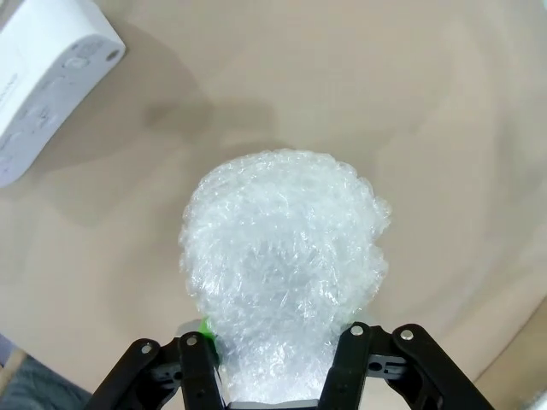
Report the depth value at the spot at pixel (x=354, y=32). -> approx. 6.9 inches
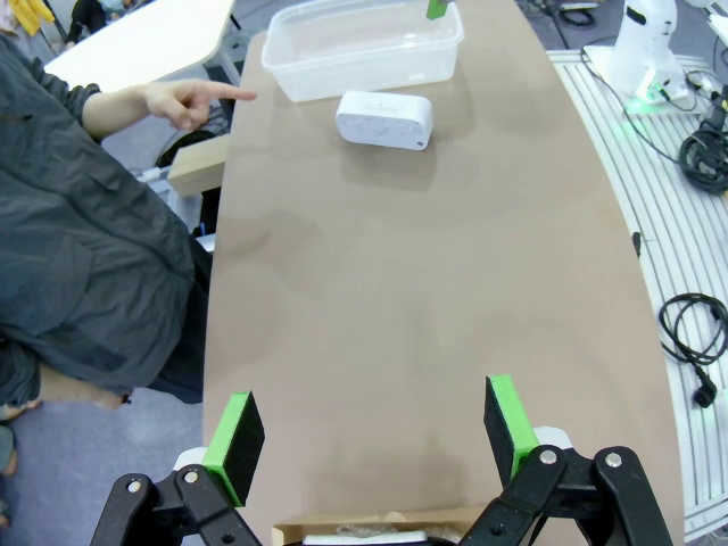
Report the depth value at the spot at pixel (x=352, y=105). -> approx. 22.2 inches
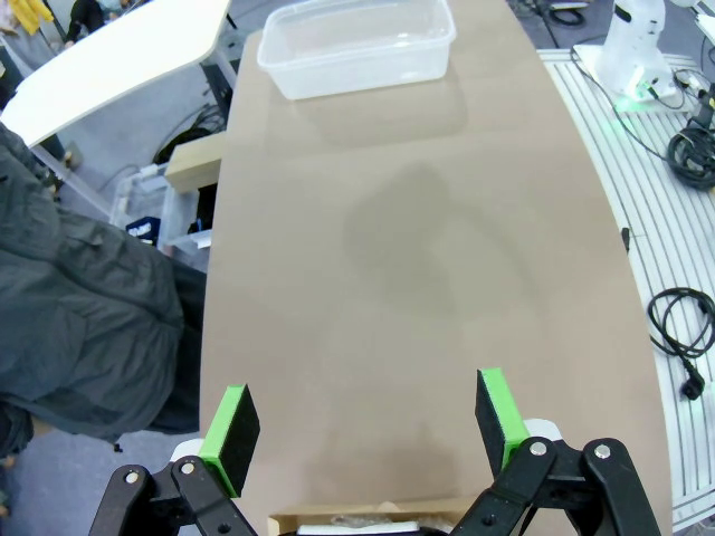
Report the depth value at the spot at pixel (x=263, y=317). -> approx. 20.9 inches
